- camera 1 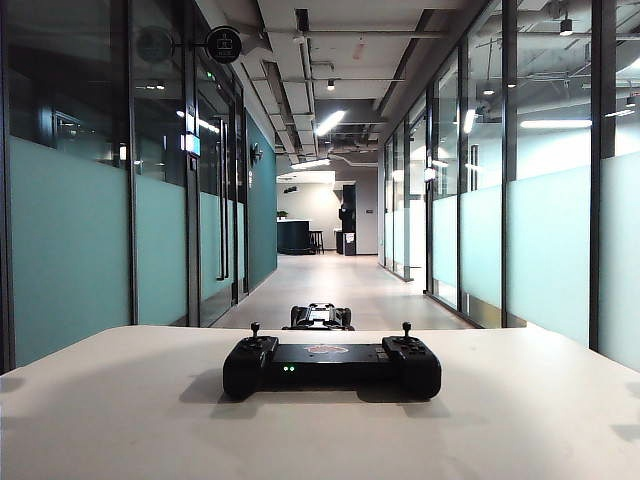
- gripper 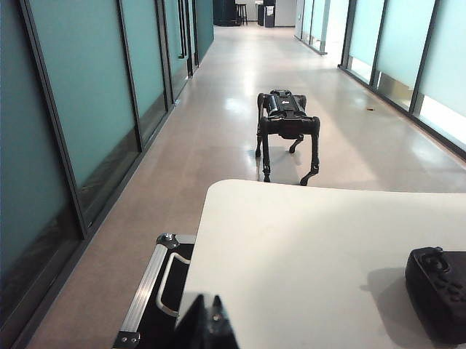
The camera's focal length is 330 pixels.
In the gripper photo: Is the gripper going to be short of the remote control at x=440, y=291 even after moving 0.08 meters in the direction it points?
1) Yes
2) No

1

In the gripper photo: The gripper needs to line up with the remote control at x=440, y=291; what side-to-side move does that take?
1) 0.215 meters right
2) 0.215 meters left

1

